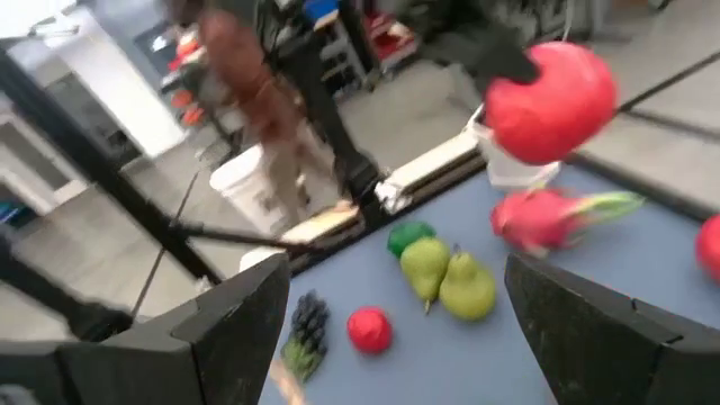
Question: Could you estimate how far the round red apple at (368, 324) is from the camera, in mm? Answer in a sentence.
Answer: The round red apple at (368, 324) has a depth from the camera of 519mm.

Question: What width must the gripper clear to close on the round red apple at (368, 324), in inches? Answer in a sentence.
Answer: In reality, the round red apple at (368, 324) is 2.4in wide.

